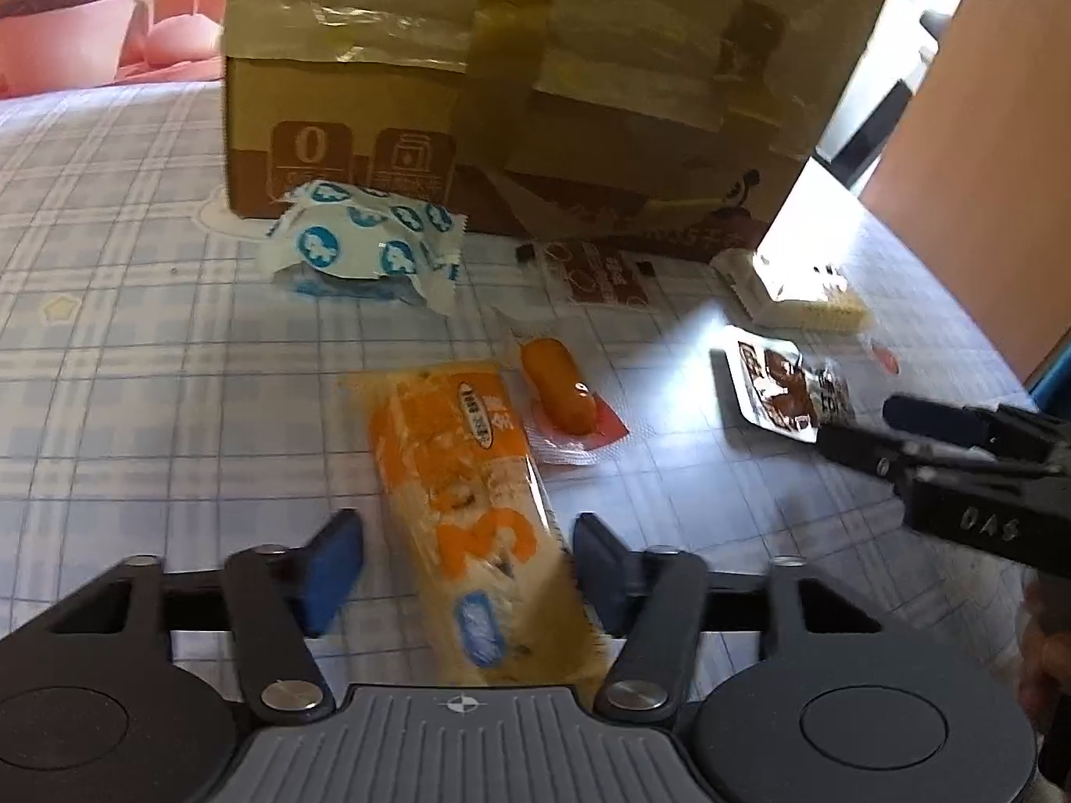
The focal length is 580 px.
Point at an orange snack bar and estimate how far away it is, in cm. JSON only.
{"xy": [503, 609], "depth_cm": 12.5}
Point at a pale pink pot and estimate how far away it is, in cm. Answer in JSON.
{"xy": [64, 48], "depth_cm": 35.2}
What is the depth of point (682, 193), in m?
0.26
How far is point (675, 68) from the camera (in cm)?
21.0
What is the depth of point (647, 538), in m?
0.18
